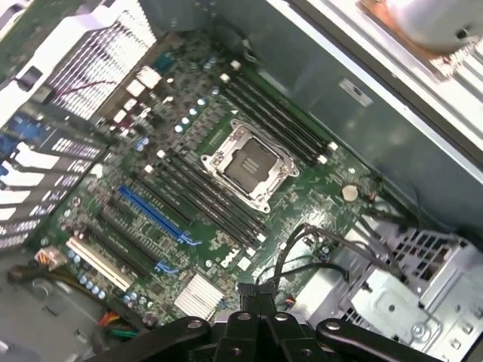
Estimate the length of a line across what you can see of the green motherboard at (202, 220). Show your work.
Physical size: about 31.2 cm
Edges: (140, 316), (283, 96)
Apparent size = sqrt((283 - 140)^2 + (316 - 96)^2) = 262 px
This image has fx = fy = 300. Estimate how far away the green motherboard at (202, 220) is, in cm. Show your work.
Distance = focal length * physical size / apparent size = 300 * 31.2 / 262 = 35.7 cm
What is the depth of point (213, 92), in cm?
35.1
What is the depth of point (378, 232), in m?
0.383
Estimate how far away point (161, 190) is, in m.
0.352
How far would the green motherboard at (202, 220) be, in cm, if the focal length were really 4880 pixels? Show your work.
Distance = focal length * physical size / apparent size = 4880 * 31.2 / 262 = 581.1 cm
